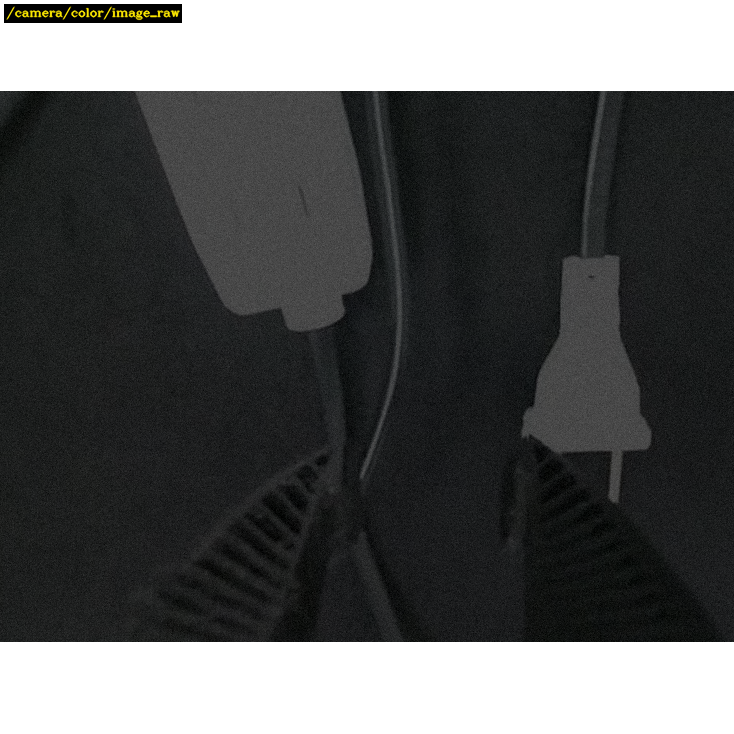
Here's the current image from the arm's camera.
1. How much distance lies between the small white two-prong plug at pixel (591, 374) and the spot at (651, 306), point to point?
~0.8 inches
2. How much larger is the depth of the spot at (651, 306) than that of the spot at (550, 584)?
~2.0 inches
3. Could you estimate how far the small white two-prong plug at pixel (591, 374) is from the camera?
~5.7 inches
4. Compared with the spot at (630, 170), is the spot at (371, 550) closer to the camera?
no
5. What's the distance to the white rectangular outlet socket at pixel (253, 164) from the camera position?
~4.9 inches
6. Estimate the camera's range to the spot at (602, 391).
~5.7 inches
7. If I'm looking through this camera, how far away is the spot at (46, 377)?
~6.3 inches
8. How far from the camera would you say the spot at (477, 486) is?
~6.5 inches
